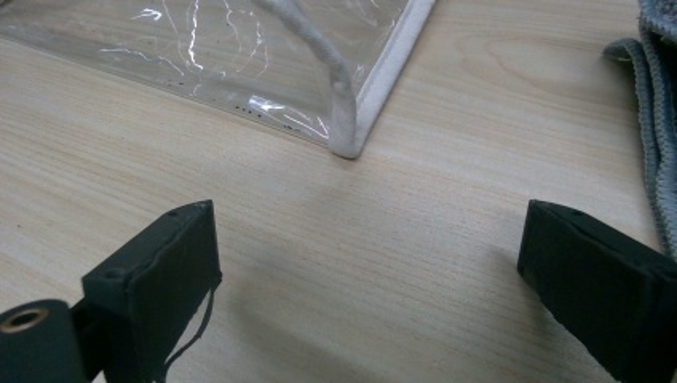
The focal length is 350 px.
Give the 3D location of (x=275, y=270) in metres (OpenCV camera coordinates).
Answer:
(-0.020, 0.025, 0.109)

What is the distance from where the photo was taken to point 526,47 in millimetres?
146

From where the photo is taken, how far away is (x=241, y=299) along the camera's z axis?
0.346 feet

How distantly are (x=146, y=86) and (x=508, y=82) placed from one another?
0.158m

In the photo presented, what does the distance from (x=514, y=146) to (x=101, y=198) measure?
153mm

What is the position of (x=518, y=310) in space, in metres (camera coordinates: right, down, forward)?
(0.050, 0.033, 0.096)

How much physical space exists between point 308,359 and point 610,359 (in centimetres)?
6.8

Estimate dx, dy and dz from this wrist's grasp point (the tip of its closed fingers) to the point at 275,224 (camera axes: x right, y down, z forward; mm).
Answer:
(-30, 5, 5)

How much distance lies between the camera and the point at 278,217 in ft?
0.388

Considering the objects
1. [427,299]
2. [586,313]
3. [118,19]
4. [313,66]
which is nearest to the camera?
[586,313]

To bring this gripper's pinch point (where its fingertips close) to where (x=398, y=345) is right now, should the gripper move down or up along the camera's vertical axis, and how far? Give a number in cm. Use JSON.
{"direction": "down", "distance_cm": 3.6}

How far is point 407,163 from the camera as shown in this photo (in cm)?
12.3

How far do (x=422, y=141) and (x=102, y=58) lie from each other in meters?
0.163

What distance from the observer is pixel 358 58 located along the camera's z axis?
5.96 inches

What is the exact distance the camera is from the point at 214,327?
0.102 meters

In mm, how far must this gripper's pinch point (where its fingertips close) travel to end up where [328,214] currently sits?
13

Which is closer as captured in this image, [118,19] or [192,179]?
[192,179]

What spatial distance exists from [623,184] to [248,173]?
0.126 meters

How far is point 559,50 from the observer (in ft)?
0.470

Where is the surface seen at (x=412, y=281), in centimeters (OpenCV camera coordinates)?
(2.2, 2.7, 10.3)

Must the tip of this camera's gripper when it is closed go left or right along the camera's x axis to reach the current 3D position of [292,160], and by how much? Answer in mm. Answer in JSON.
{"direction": "left", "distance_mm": 25}

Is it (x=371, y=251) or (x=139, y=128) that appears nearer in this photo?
(x=371, y=251)

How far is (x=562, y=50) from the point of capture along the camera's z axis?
0.143 meters

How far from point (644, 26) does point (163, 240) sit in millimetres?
153

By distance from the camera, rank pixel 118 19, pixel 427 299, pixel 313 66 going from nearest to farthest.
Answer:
1. pixel 427 299
2. pixel 313 66
3. pixel 118 19

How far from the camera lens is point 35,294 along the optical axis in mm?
112

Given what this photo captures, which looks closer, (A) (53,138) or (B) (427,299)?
(B) (427,299)
